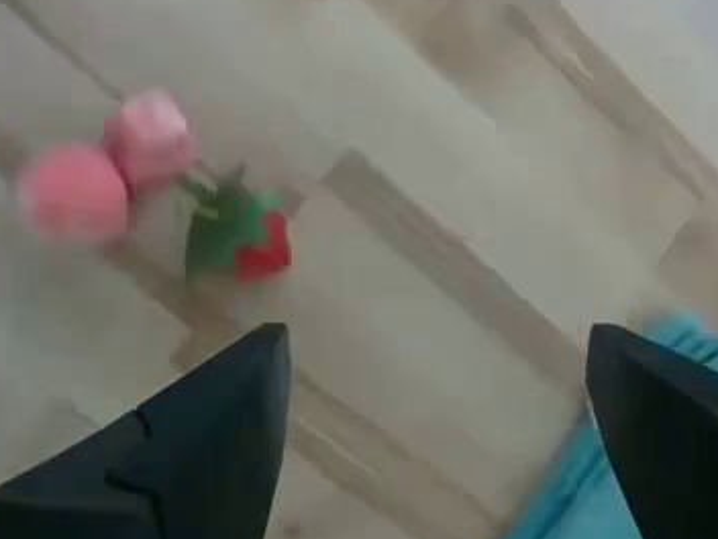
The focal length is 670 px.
[request] Turning the image 90 degrees counterclockwise, in which half would the pale pink berry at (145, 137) land, bottom or top?
[reply] Bottom
[request] From the middle of the image, which direction, right or left, should a sideways sweep go so that it meets the pale pink berry on its way to the border?
[reply] Left
